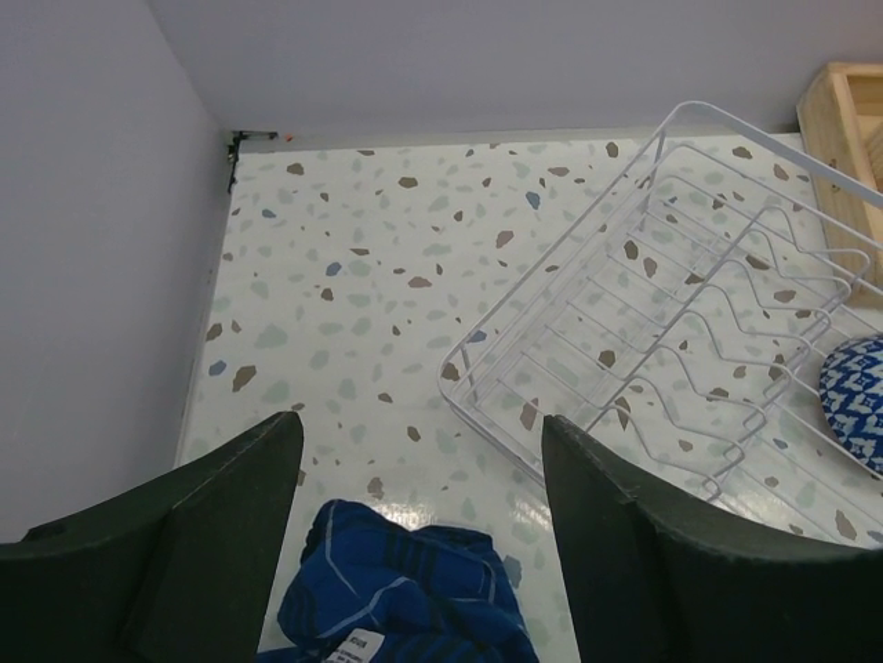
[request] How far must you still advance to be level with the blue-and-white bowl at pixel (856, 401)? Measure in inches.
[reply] About 5.2 inches
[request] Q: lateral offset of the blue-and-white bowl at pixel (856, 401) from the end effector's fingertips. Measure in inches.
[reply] 11.6 inches right
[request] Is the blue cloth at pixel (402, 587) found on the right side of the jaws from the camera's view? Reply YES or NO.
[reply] NO
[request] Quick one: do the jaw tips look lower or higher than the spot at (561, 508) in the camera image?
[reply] Higher
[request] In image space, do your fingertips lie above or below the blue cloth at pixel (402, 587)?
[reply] Above
